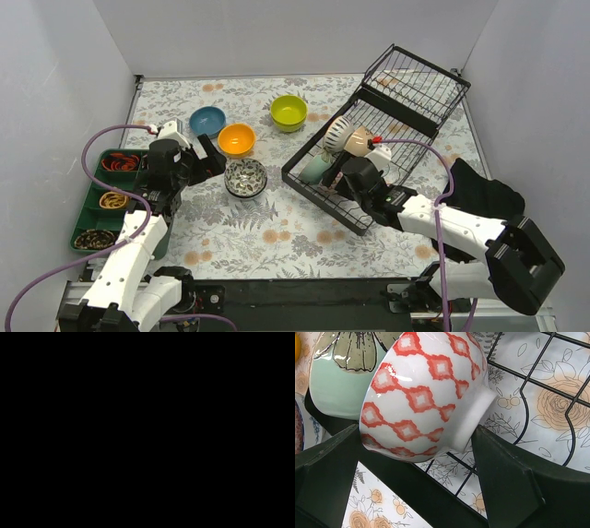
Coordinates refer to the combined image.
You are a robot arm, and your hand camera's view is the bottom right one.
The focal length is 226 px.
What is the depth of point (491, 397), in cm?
13.8
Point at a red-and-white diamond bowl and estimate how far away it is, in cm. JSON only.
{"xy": [424, 385], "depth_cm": 11.8}
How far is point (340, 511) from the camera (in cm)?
11.0
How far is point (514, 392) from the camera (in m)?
0.202
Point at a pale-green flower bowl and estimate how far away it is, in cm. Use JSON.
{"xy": [349, 359], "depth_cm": 14.7}
